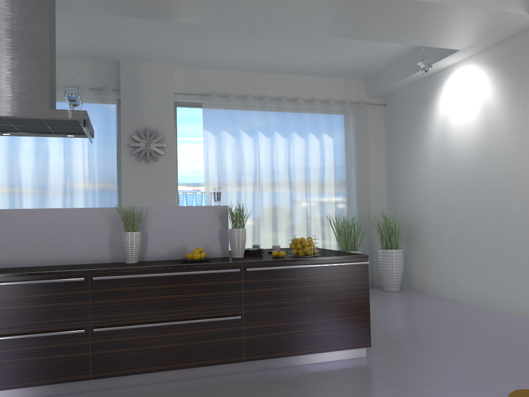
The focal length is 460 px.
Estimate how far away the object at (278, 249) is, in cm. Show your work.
Edge pixels: (268, 251), (285, 248)
True size ≈ 16.2 cm
Size in pixels = √((285 − 268)² + (251 − 248)²) = 17 px
Depth = focal length × true size / size in pixels = 460 × 16.2 / 17 = 438.4 cm
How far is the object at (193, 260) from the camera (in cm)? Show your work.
Edge pixels: (181, 259), (210, 258)
True size ≈ 23.4 cm
Size in pixels = √((210 − 181)² + (259 − 258)²) = 29 px
Depth = focal length × true size / size in pixels = 460 × 23.4 / 29 = 371.2 cm
